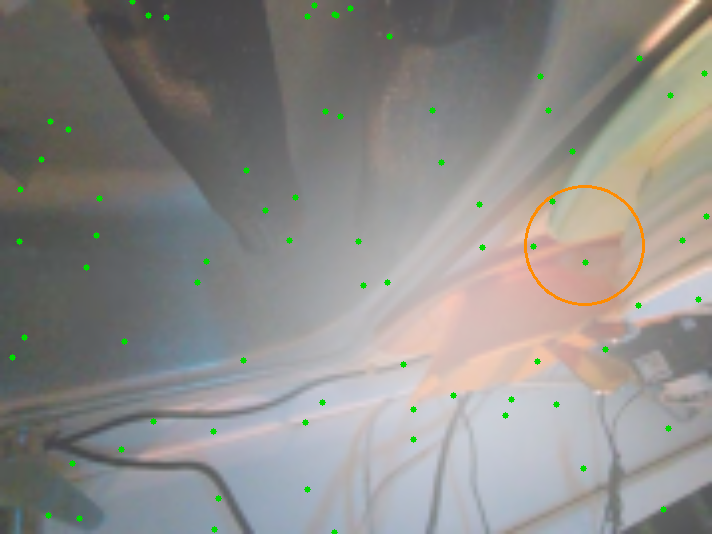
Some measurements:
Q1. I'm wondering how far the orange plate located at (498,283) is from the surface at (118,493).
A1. approx. 35.3cm

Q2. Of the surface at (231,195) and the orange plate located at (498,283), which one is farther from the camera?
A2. the orange plate located at (498,283)

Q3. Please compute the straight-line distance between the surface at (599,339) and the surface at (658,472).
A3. approx. 47.8cm

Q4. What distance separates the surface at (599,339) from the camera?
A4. approx. 23.2cm

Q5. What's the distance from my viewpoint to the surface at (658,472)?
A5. approx. 56.6cm

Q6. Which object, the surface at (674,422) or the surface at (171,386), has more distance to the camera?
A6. the surface at (674,422)

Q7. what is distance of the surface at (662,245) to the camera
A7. approx. 17.9cm

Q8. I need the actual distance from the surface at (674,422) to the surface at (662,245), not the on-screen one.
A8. approx. 62.8cm

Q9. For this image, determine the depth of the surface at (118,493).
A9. approx. 36.6cm

